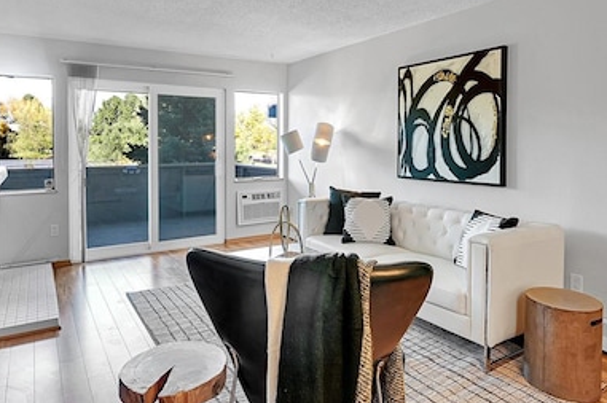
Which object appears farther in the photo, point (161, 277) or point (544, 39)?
point (161, 277)

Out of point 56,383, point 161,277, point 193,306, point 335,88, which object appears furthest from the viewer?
point 335,88

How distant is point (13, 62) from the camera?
4.28m

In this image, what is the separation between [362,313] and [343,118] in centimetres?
401

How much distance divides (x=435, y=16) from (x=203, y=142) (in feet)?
10.5

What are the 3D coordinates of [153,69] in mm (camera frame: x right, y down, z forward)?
(-1828, -1619, 5009)

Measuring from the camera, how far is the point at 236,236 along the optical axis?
236 inches

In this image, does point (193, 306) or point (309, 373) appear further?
point (193, 306)

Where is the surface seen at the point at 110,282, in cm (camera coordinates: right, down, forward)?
(-189, 77, 424)

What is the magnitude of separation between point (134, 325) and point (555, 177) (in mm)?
3255

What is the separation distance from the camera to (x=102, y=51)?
4749 mm

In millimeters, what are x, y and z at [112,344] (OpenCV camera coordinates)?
(-1307, 958, 2997)

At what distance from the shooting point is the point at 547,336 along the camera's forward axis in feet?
8.08

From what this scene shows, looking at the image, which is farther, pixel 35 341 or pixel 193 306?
pixel 193 306

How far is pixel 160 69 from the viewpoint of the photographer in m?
5.04

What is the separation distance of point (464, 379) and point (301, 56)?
426 cm

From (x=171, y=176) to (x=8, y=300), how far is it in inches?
88.5

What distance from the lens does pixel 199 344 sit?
177 cm

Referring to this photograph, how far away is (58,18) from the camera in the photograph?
3.70 meters

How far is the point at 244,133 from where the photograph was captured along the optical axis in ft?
19.4

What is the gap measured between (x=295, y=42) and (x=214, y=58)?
1.34 metres

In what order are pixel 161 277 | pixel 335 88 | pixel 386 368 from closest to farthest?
pixel 386 368 < pixel 161 277 < pixel 335 88

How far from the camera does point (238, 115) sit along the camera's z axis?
5.81m
